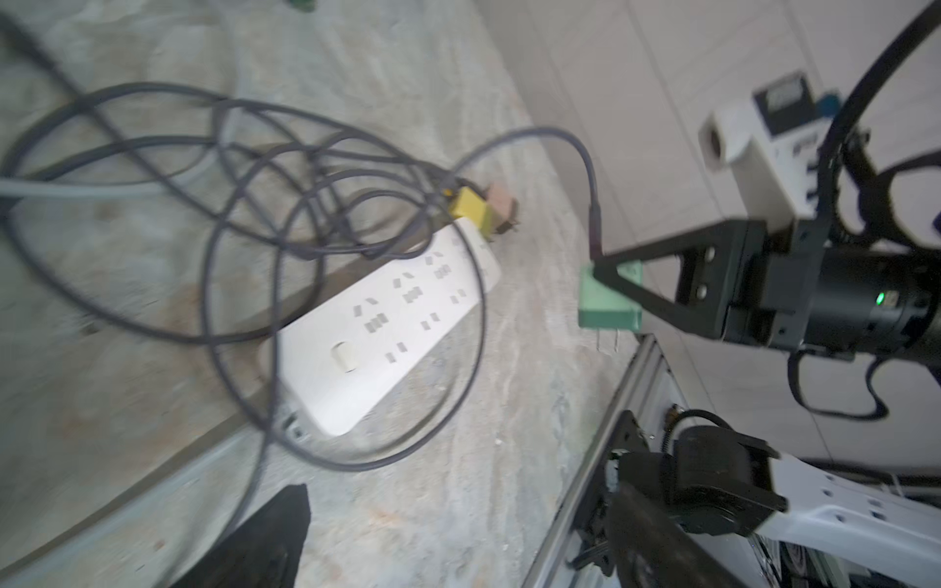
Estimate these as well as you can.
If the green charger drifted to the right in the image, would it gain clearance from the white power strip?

yes

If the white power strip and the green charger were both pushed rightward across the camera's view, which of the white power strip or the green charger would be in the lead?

the green charger

